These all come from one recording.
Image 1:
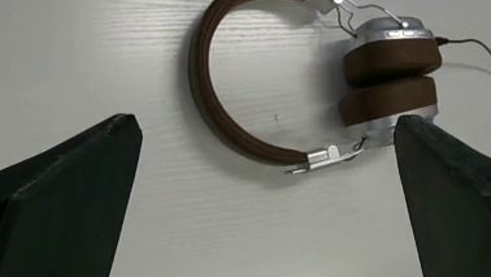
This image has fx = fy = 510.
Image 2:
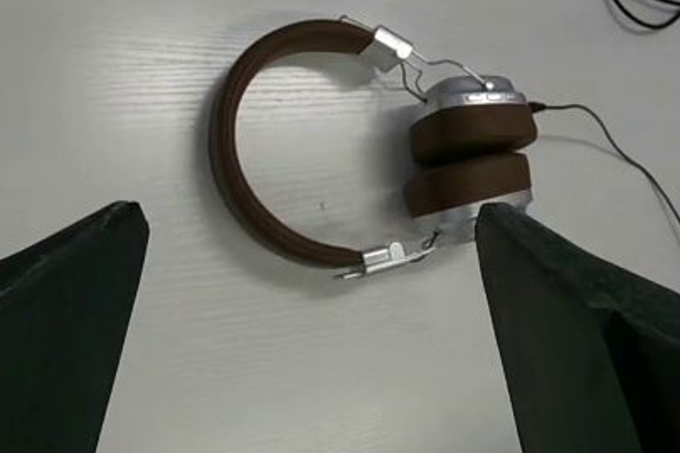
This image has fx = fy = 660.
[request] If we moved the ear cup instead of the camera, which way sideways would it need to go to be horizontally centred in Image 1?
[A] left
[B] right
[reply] A
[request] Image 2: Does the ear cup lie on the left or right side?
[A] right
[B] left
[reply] A
